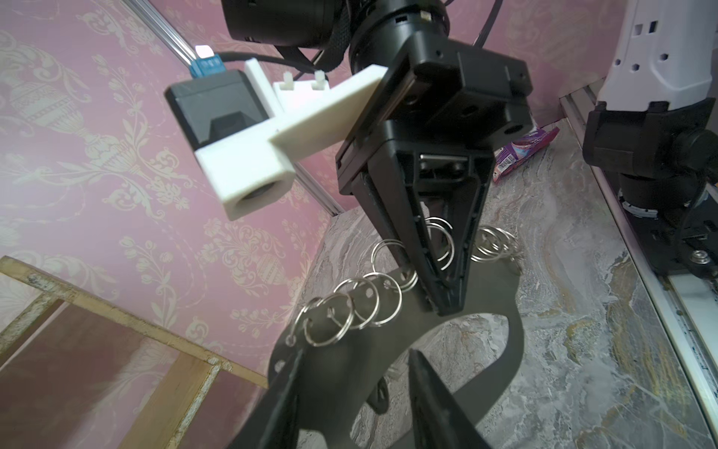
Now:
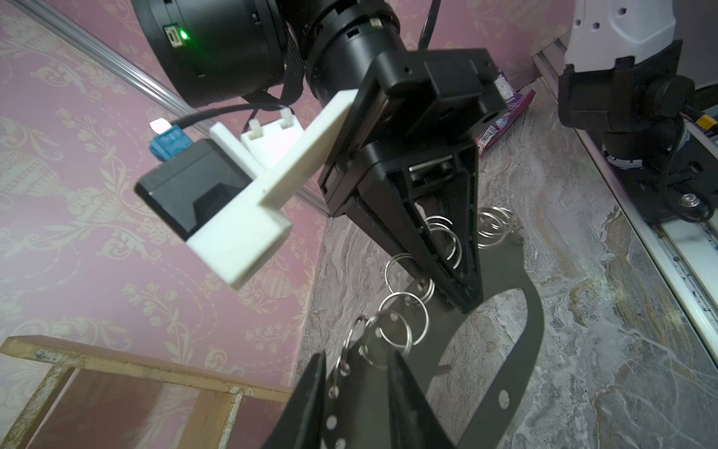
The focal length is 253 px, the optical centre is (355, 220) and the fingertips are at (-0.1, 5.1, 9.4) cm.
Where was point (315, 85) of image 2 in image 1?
[354, 63]
